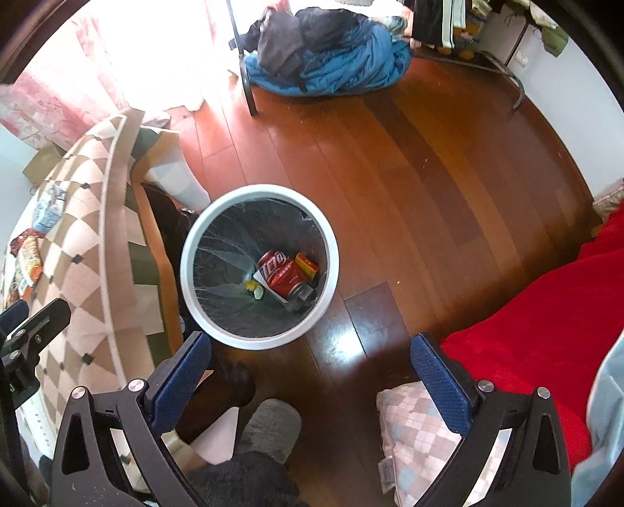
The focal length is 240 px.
Compare the depth of the white-rimmed round bin located at (332,257) and the red cola can located at (283,273); which is closer to the camera? -> the white-rimmed round bin
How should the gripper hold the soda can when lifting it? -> Gently around its sides, without crushing it
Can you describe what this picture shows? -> A gripper's two blue-padded jaws are above a lined bin holding a red can and other bits of rubbish, on a shiny wooden floor with patterned fabric on the left, red fabric on the right and a pile of clothes at the back.
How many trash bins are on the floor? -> Just one
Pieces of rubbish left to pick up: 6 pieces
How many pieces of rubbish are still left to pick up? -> There are 6 pieces left to pick up.
